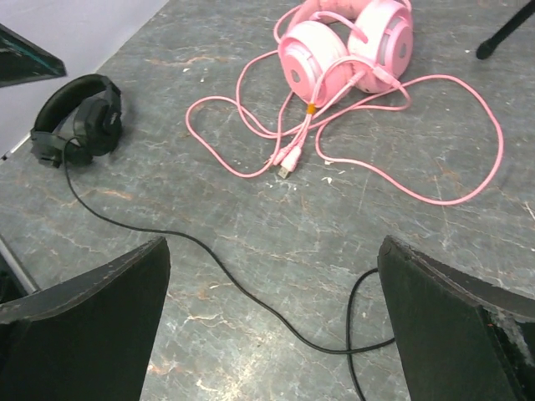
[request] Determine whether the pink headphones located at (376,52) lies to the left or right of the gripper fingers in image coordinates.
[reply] right
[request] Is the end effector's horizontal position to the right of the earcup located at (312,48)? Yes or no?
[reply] no
